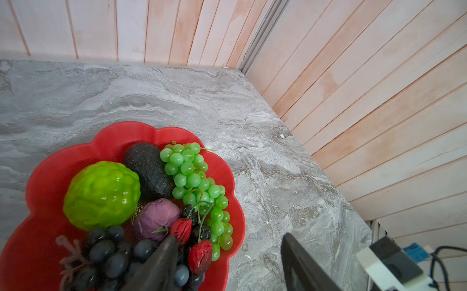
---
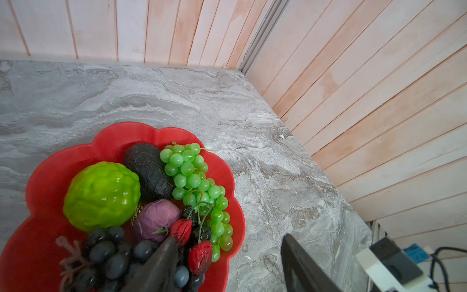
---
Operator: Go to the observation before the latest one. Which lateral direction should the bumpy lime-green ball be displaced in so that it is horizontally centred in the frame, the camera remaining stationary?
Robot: right
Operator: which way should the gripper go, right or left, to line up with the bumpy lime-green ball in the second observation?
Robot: left
